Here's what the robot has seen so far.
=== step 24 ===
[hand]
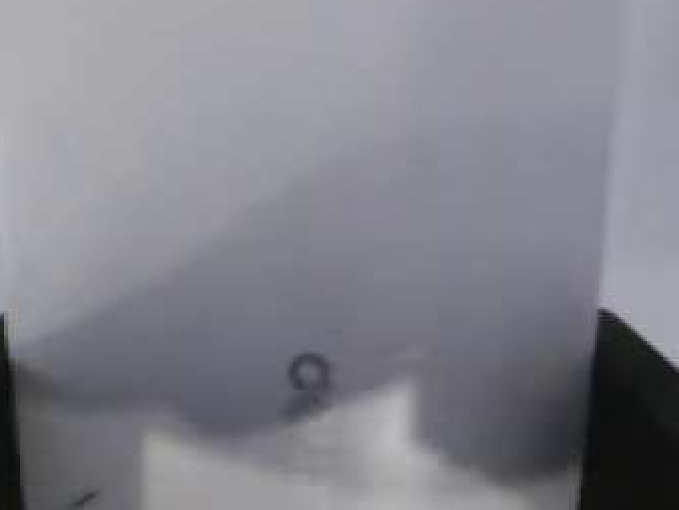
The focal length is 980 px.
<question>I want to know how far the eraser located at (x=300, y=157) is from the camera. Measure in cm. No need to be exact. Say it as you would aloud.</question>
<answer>Ten centimetres</answer>
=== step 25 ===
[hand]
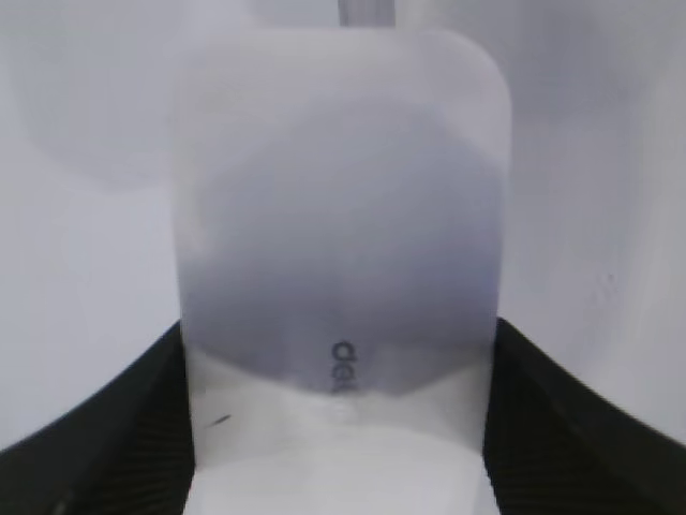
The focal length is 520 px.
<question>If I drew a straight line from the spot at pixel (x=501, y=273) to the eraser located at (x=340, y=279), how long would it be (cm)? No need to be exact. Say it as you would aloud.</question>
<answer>Nineteen centimetres</answer>
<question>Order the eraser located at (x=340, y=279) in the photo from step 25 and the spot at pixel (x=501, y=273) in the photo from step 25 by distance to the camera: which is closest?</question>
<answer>The eraser located at (x=340, y=279) in the photo from step 25</answer>
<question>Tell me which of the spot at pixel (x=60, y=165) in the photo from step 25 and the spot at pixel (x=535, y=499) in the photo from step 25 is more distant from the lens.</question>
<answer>The spot at pixel (x=60, y=165) in the photo from step 25</answer>
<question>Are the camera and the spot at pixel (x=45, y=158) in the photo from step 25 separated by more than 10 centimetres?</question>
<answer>Yes</answer>
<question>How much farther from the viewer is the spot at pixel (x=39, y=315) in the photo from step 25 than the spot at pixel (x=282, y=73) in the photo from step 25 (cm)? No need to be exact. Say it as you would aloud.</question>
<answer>Fourteen centimetres</answer>
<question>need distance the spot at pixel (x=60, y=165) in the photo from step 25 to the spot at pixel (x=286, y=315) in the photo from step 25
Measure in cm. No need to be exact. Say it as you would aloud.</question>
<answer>Eighteen centimetres</answer>
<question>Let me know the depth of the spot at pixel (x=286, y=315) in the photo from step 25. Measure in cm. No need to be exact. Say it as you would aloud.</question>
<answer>Ten centimetres</answer>
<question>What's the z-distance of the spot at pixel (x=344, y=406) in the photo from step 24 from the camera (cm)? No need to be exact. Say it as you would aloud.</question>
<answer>Eleven centimetres</answer>
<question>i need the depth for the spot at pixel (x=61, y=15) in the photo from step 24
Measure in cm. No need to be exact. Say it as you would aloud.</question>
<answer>Nine centimetres</answer>
